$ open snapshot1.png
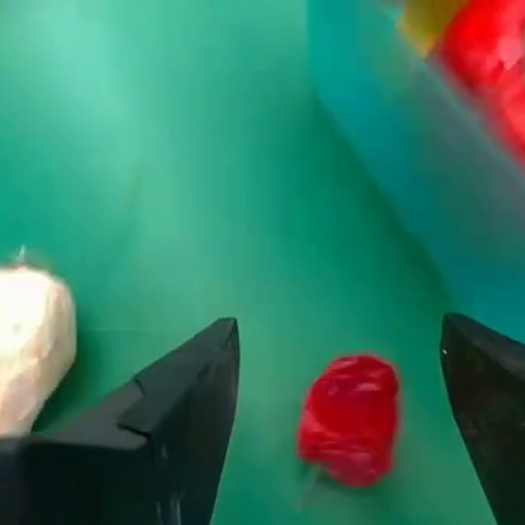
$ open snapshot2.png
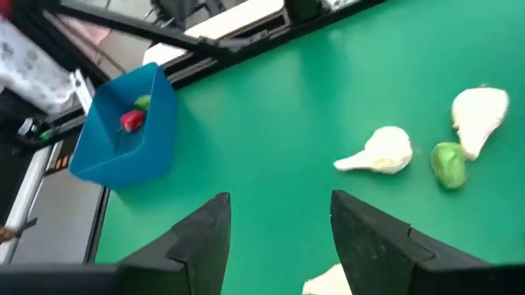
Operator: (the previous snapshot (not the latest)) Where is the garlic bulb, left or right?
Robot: left
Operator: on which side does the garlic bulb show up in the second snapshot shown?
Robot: right
